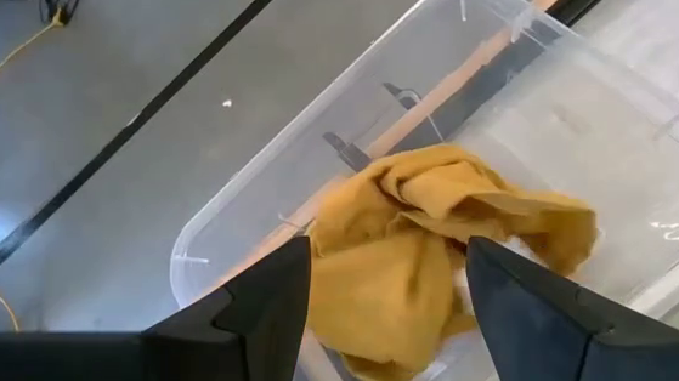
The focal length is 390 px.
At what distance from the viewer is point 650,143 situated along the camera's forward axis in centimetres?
28.8

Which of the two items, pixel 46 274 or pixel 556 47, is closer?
pixel 556 47

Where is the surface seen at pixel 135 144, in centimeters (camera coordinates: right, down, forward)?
(-91.9, -20.6, 181.3)

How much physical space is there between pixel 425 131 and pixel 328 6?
141.1 cm

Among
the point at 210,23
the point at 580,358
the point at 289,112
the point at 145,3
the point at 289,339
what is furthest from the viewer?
the point at 145,3

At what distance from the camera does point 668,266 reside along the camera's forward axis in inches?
10.51

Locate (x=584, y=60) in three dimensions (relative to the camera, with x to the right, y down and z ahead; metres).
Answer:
(0.208, -0.111, 0.321)

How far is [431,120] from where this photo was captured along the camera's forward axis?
0.325m

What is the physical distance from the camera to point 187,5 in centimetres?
189.6

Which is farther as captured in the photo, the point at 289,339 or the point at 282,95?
the point at 282,95

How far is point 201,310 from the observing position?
0.215ft

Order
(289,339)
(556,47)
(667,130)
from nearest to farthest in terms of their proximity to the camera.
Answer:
(289,339), (667,130), (556,47)

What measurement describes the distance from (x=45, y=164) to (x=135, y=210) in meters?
0.725

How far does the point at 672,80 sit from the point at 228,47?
5.565ft

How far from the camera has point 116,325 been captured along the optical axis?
1608mm

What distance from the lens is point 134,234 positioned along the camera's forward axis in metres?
1.687

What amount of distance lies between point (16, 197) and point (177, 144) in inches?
41.58

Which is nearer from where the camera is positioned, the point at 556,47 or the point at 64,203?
the point at 556,47

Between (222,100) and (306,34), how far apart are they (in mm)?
442

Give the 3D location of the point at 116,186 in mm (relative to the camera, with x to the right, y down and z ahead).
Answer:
(-998, -19, 1799)

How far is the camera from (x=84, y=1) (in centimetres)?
224.8

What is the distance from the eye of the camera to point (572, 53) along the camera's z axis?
0.325 meters
